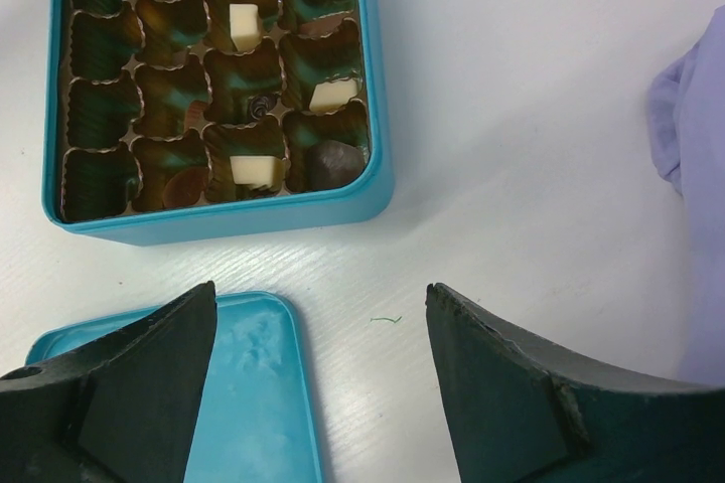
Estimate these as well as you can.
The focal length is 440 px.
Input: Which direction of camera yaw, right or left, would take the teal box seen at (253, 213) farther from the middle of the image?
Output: Right.
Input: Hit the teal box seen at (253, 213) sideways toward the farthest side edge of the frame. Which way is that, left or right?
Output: Right.
